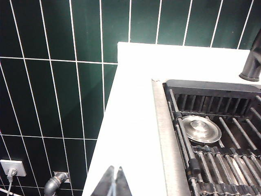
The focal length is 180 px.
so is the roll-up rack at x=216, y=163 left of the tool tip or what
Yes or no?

no

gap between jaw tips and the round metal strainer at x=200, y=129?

roughly 310 millimetres

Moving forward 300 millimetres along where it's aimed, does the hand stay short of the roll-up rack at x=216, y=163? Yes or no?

no

